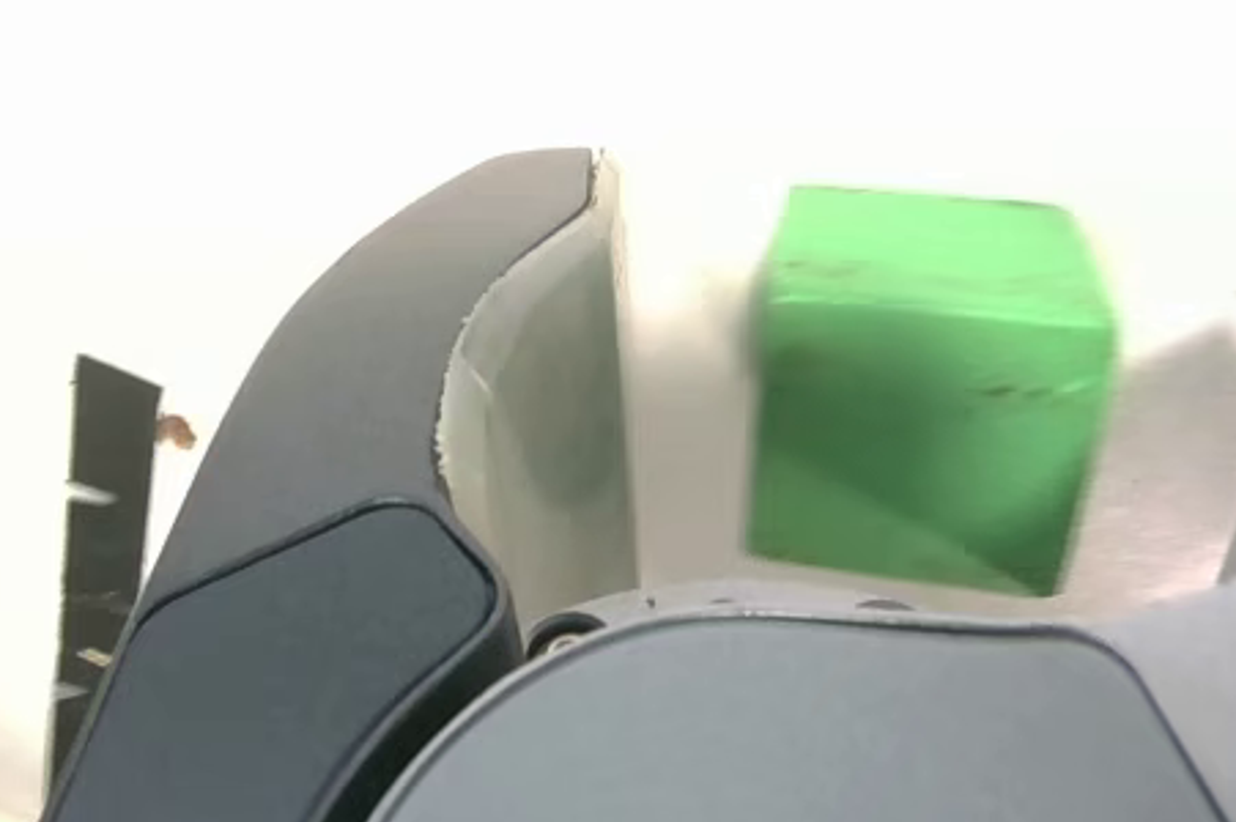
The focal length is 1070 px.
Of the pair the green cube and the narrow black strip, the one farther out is the narrow black strip.
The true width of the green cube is 4.0cm.
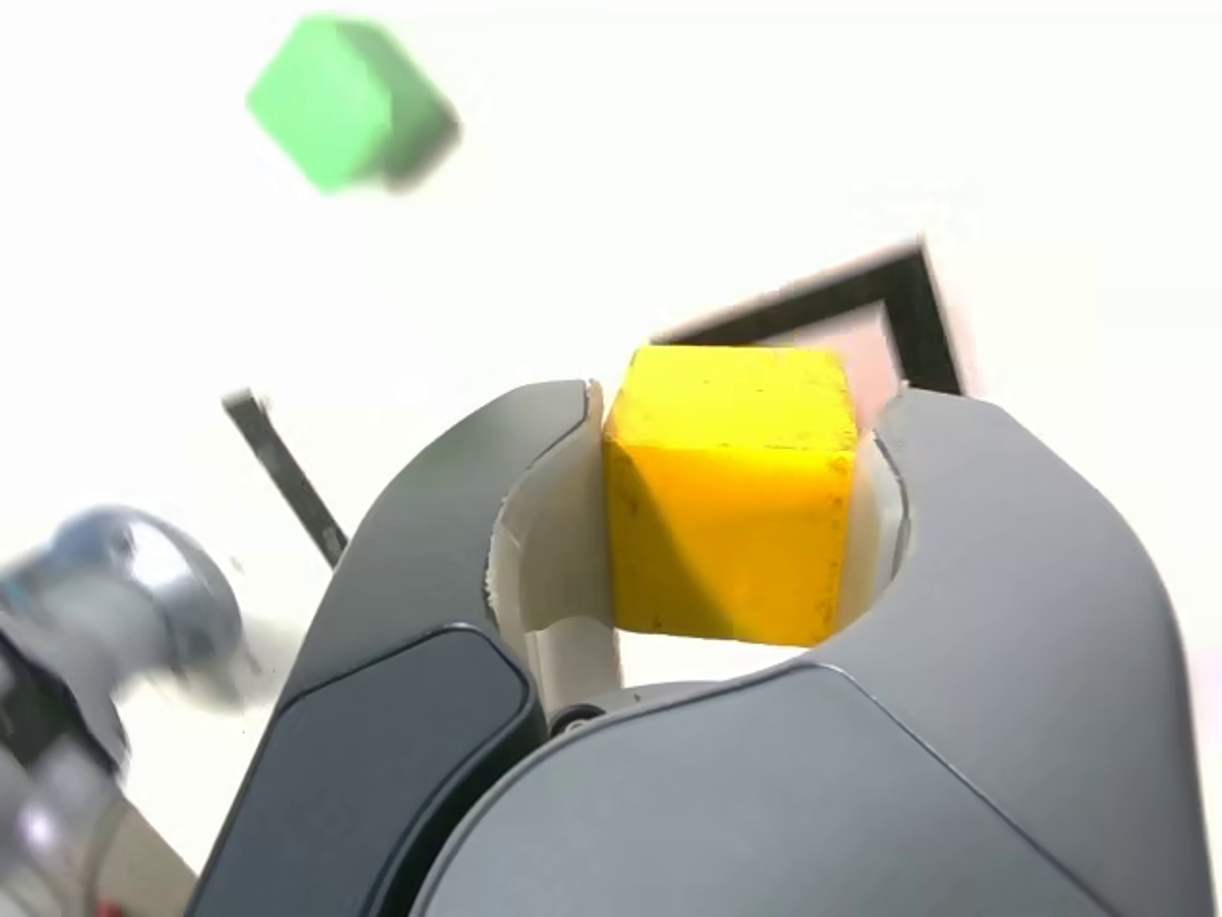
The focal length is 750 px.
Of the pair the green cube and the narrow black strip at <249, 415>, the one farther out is the narrow black strip.
